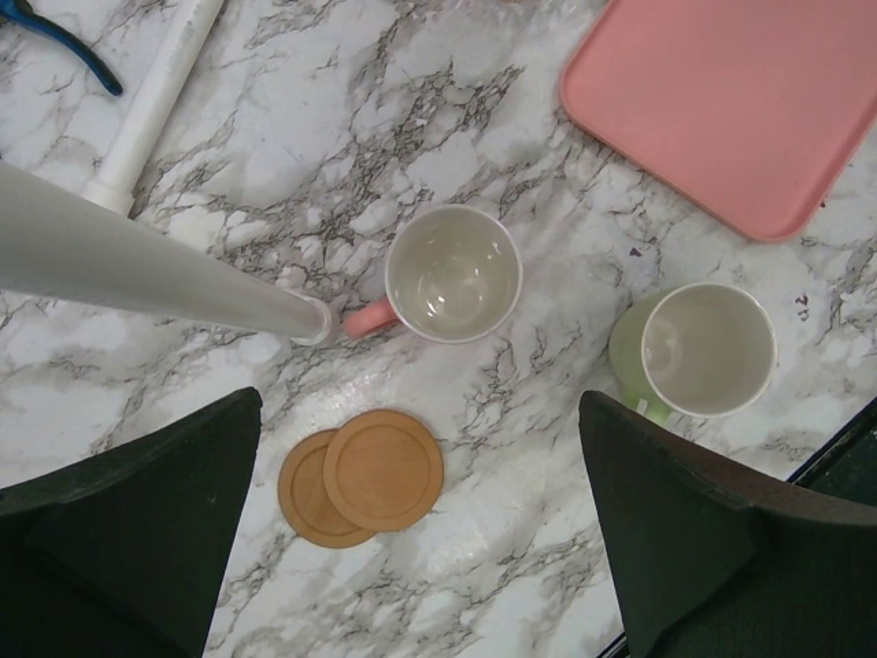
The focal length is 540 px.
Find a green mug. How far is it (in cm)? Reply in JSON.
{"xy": [692, 350], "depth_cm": 39.5}
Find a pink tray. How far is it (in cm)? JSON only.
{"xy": [742, 102], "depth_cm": 41.9}
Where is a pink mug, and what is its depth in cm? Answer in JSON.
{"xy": [452, 270], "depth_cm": 40.8}
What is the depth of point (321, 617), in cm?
41.1
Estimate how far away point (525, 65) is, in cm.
42.3
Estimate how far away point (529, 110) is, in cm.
42.2
